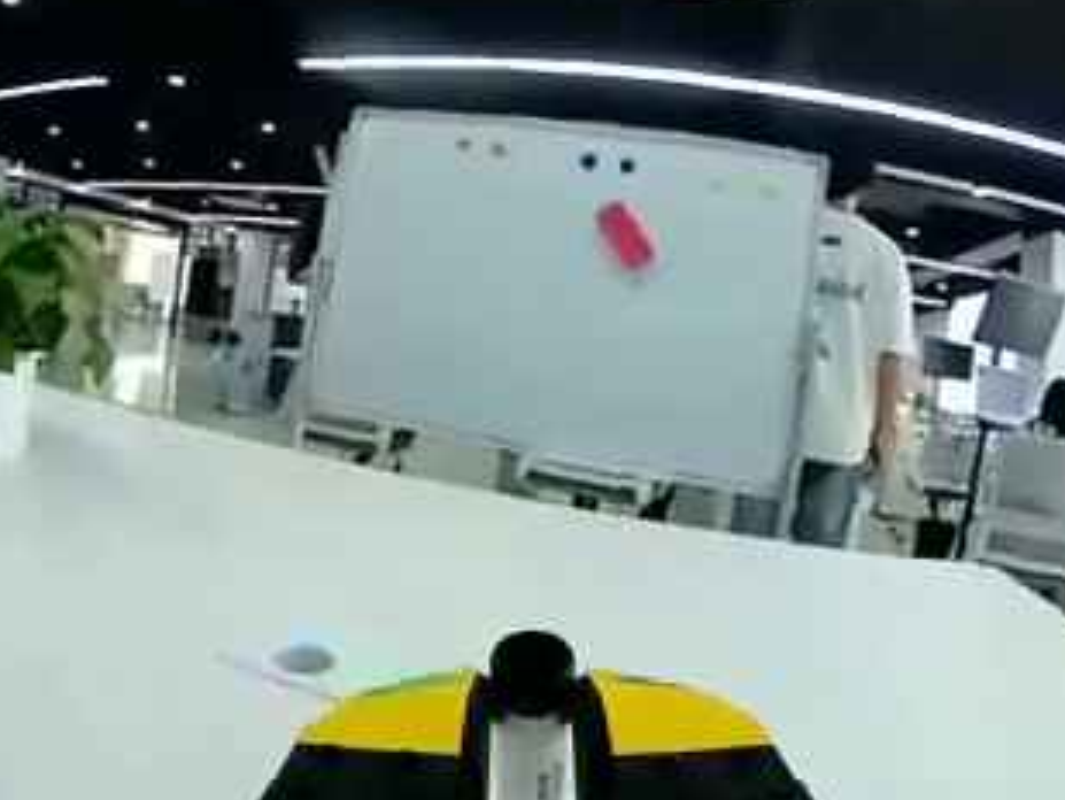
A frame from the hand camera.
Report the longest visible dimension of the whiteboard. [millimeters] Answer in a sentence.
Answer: Along its longest axis, the whiteboard measures 905mm.
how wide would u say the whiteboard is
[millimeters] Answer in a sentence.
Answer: In reality, the whiteboard is 600mm wide.
